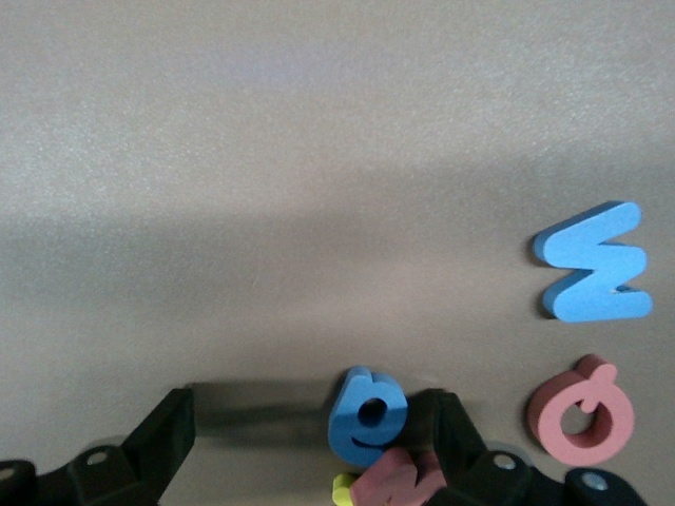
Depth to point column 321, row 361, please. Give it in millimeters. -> 143 millimeters.
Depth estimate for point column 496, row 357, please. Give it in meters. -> 0.143 meters.
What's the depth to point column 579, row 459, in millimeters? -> 142 millimeters.
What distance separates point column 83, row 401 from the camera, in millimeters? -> 147 millimeters.
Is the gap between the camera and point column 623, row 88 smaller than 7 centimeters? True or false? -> False.
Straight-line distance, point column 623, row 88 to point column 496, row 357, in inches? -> 3.8 inches.
